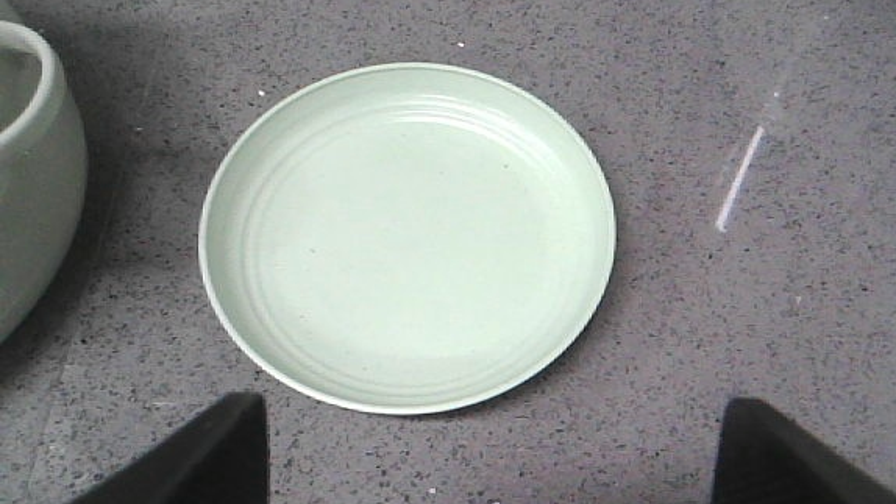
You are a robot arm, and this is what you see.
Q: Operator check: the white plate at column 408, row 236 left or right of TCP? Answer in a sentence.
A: The white plate at column 408, row 236 is positioned to the gripper's left.
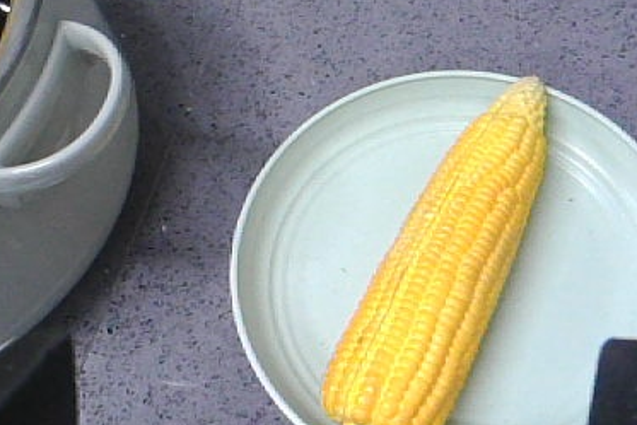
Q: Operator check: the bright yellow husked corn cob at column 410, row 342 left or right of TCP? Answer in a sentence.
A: The bright yellow husked corn cob at column 410, row 342 is positioned to the gripper's right.
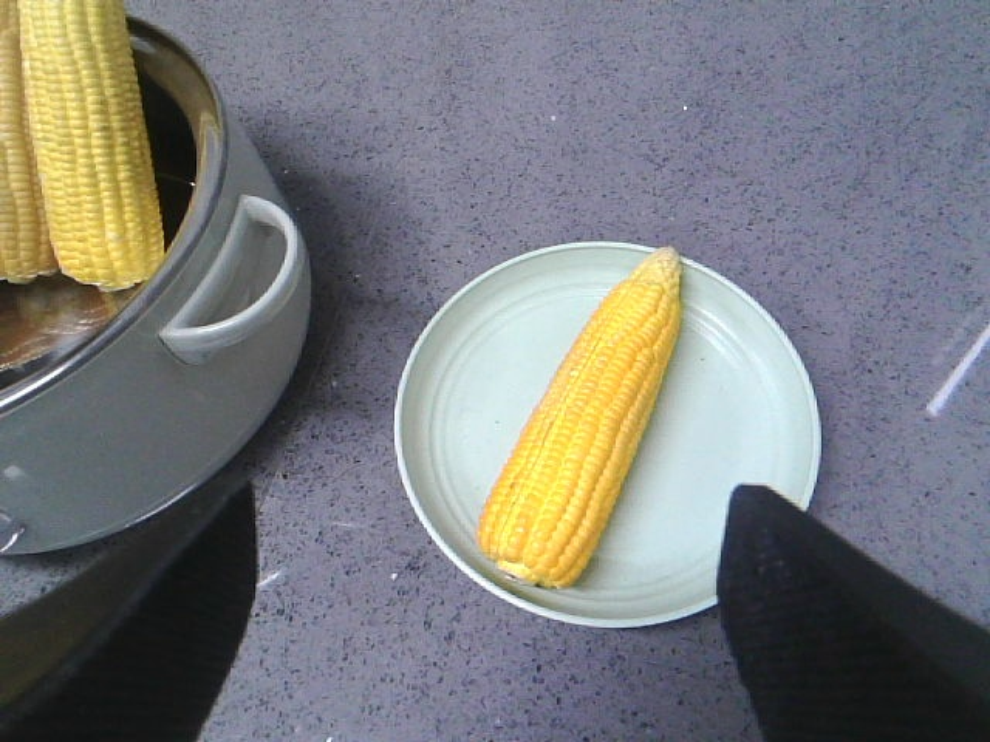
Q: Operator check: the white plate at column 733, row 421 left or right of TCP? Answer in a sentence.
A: The white plate at column 733, row 421 is positioned to the gripper's right.
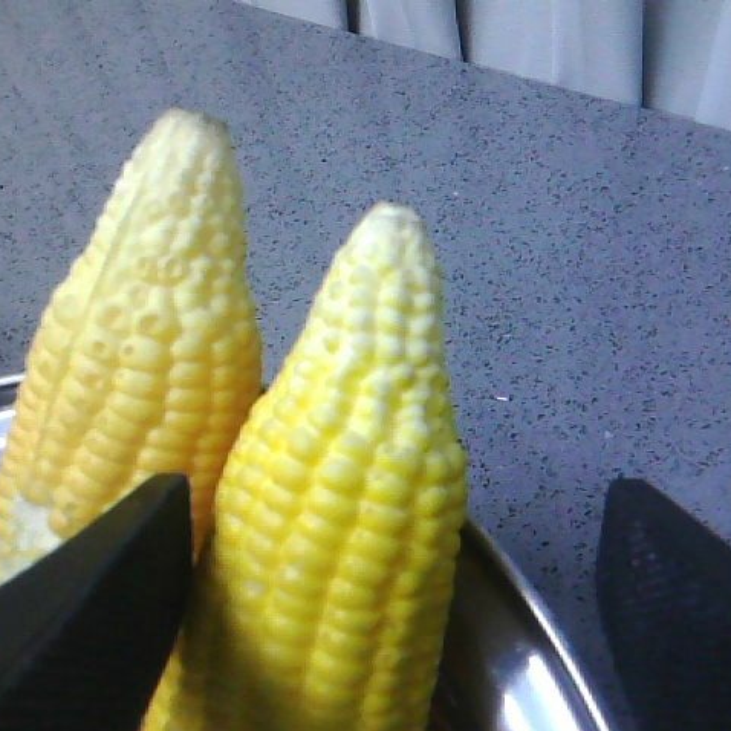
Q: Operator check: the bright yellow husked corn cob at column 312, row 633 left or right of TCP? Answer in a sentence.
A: The bright yellow husked corn cob at column 312, row 633 is positioned to the gripper's left.
